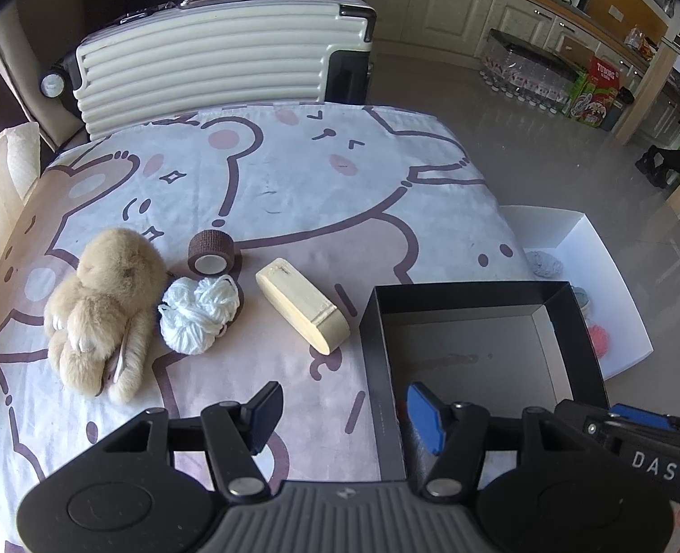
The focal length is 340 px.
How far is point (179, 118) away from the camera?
17.71 inches

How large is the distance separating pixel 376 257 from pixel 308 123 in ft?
0.849

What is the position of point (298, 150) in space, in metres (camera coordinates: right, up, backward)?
(-0.057, 0.172, -0.430)

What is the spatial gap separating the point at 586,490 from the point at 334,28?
548 millimetres

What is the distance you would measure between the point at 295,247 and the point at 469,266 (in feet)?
0.619

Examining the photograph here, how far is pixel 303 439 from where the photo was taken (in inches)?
9.41

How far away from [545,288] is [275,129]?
40.6 cm

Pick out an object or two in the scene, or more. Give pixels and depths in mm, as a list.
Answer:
- cream oblong case [303, 304]: 256 mm
- beige plush bunny [103, 306]: 214 mm
- open black box [480, 293]: 270 mm
- ribbed cream suitcase [211, 59]: 399 mm
- brown tape roll [211, 252]: 280 mm
- white yarn ball [197, 313]: 249 mm

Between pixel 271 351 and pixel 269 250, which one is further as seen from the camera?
pixel 269 250

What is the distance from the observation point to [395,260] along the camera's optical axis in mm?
343

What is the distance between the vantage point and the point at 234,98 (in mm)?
469

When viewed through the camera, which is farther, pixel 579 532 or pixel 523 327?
pixel 523 327

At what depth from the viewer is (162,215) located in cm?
34.8

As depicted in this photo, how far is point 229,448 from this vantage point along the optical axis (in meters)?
0.070

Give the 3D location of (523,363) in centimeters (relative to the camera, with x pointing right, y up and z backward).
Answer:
(18.4, -8.4, -29.1)

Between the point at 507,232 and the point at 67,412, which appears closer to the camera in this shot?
the point at 67,412

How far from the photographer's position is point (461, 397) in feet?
0.876

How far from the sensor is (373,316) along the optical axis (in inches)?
9.45
